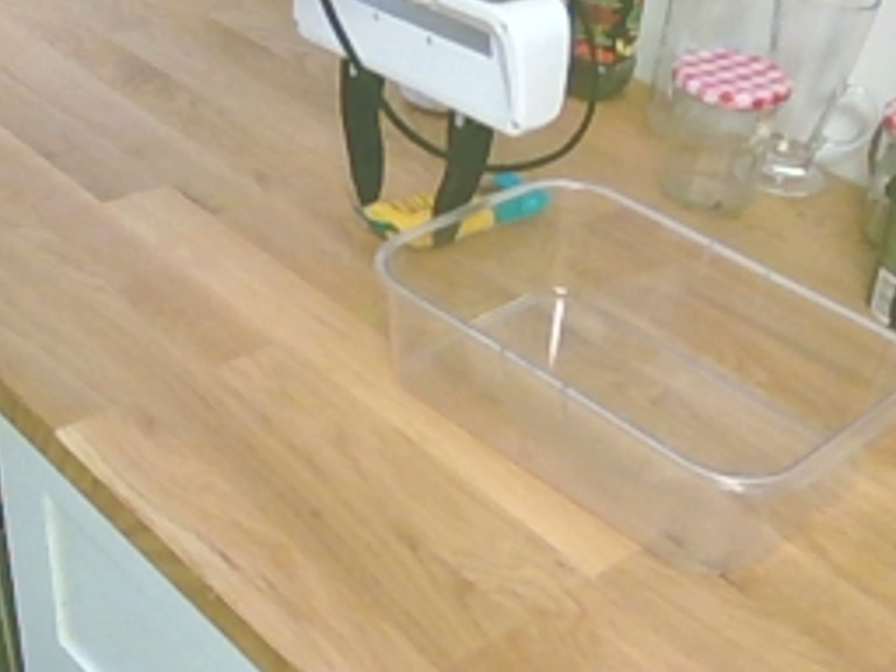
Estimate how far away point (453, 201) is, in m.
0.840
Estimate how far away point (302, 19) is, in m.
0.865
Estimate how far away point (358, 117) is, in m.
0.873
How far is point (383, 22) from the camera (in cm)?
81.5
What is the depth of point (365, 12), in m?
0.822
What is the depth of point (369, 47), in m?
0.831
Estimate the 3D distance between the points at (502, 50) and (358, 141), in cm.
15.7
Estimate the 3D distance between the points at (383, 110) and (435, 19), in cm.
10.3
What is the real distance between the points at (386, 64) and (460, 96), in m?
0.062
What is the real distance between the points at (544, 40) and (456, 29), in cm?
5.7
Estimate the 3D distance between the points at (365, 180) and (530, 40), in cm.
19.0
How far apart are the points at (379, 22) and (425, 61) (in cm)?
4.2
